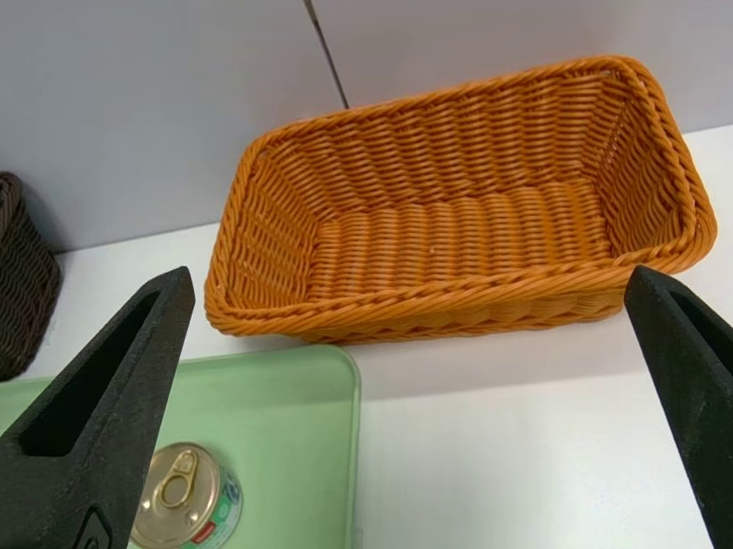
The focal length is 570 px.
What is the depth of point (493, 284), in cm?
30.8
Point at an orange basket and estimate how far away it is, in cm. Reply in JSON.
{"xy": [448, 212], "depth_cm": 45.7}
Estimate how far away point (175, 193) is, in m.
0.53
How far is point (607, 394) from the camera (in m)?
0.34
